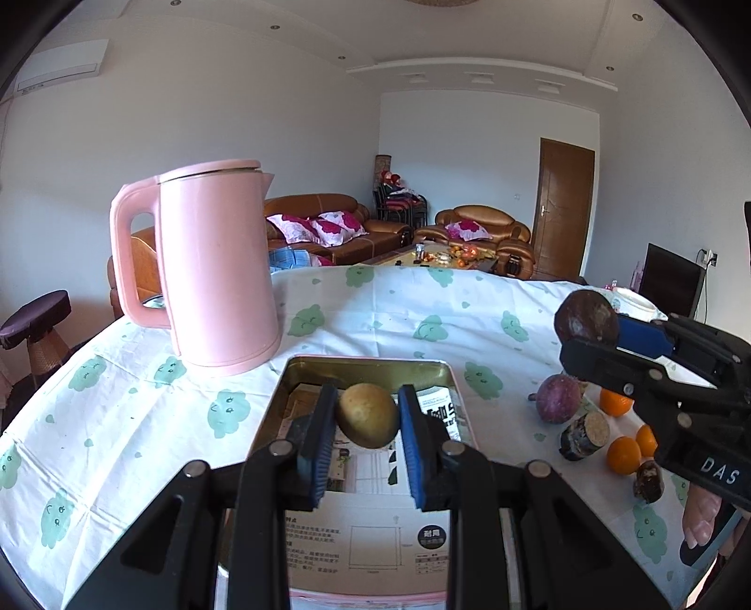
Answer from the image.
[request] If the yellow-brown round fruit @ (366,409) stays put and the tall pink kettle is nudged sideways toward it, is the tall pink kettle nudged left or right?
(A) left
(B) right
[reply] (B)
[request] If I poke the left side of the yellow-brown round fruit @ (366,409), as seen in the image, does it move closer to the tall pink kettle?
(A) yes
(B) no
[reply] (B)
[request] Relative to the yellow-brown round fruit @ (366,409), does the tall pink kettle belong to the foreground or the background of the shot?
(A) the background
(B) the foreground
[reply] (A)
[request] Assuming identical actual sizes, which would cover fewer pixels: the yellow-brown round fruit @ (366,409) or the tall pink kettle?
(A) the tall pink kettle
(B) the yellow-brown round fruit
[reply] (A)
